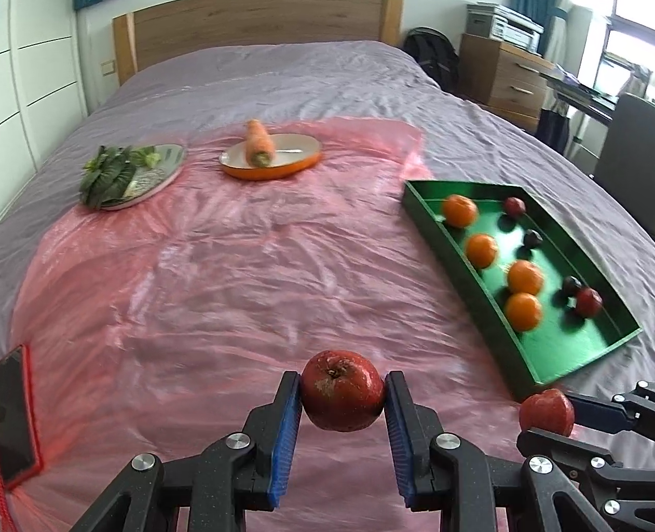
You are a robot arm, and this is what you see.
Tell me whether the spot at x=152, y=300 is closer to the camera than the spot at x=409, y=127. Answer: Yes.
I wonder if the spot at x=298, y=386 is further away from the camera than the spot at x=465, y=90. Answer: No.
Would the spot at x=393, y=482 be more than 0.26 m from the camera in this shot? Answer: No.
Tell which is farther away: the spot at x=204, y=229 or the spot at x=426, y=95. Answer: The spot at x=426, y=95 lies farther out.
